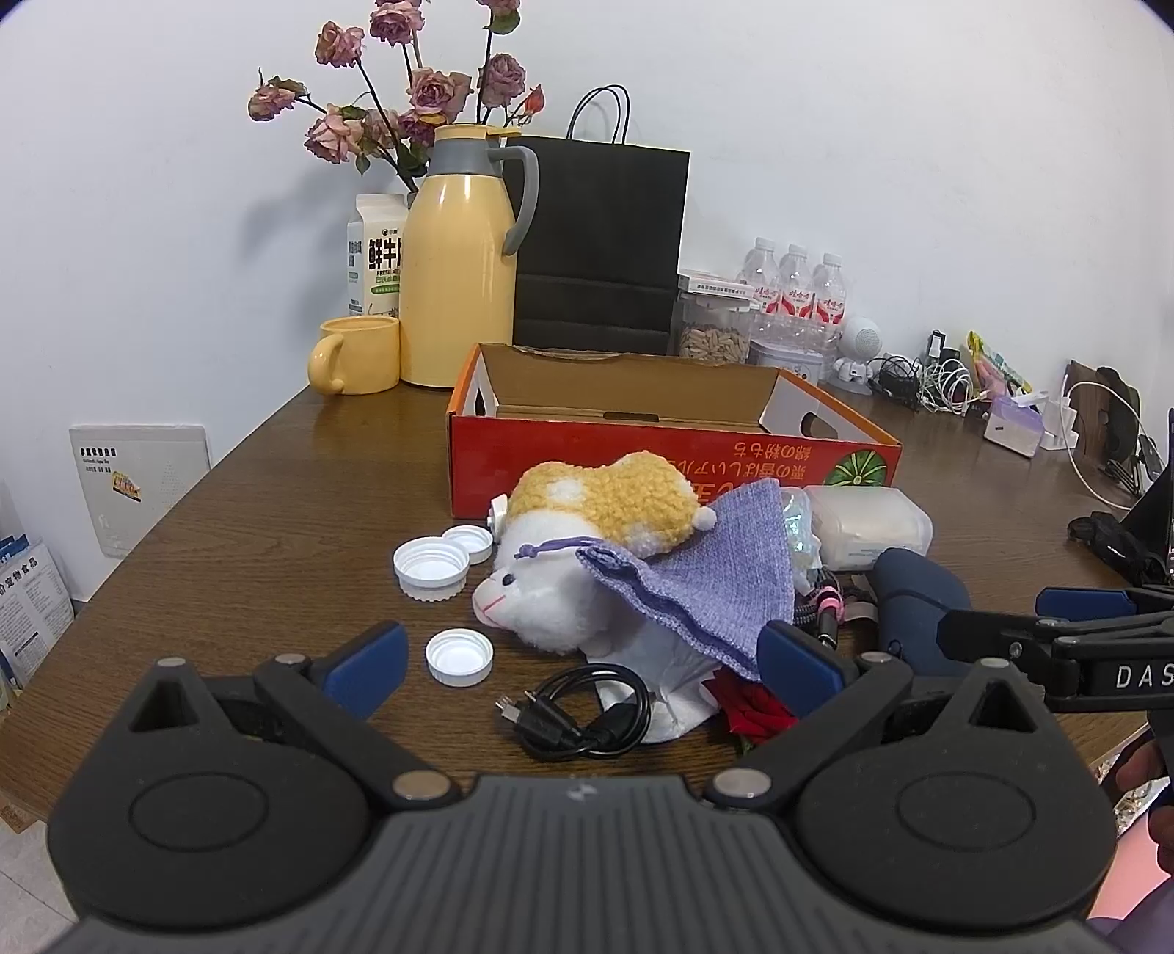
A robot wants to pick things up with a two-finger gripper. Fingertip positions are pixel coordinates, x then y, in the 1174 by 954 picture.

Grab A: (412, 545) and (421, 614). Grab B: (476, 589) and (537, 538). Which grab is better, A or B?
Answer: A

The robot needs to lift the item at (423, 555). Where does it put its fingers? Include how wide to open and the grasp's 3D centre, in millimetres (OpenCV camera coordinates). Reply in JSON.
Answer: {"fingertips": [[406, 609], [475, 552]], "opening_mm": 64, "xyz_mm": [-77, 48, 289]}

